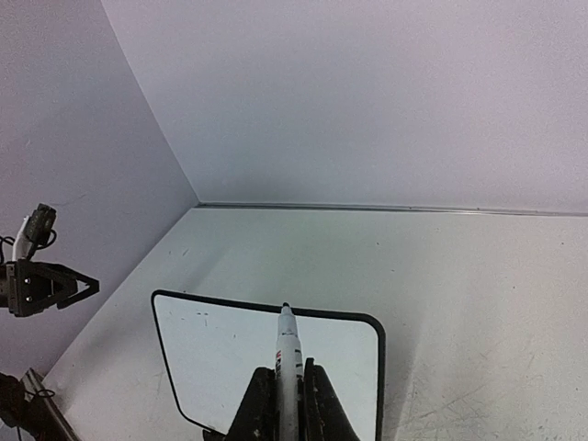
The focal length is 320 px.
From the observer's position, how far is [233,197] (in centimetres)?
95.8

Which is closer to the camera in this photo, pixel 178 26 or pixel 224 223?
pixel 178 26

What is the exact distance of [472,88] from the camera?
448 mm

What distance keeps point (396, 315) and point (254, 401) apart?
434 millimetres

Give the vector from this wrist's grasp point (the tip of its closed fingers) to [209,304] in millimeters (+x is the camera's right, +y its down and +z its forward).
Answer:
(-87, 39, 237)

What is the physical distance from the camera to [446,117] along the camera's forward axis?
1.667 feet

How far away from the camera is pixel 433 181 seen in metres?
0.607

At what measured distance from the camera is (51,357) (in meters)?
0.618

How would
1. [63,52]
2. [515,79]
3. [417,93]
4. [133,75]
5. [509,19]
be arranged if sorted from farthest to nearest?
[133,75], [63,52], [417,93], [515,79], [509,19]

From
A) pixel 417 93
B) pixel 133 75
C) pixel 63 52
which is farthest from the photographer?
pixel 133 75

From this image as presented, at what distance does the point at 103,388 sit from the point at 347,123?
743mm

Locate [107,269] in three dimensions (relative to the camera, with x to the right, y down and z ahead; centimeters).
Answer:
(-50.0, 13.2, 78.2)

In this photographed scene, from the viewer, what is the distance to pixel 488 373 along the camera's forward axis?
1.067 ft

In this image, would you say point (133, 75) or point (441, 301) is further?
point (133, 75)

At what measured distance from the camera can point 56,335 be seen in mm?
636

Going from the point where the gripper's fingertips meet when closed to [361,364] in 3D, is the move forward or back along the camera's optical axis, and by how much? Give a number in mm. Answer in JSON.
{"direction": "forward", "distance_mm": 158}

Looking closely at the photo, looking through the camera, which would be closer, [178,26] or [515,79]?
[515,79]

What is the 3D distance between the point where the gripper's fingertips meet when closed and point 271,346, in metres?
0.216

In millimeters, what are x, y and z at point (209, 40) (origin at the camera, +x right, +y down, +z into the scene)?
(-176, -413, 627)

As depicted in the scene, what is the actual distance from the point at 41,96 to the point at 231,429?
87.2cm

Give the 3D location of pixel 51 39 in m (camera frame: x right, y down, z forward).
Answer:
(-0.614, -0.478, 0.570)

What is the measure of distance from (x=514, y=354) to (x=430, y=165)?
392mm

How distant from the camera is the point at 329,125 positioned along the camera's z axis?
0.644m

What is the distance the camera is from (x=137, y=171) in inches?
33.64

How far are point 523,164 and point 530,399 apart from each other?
414mm

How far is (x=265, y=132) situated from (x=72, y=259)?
0.596 metres

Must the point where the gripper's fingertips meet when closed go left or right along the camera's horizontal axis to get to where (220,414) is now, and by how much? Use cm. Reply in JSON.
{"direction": "left", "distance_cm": 9.0}
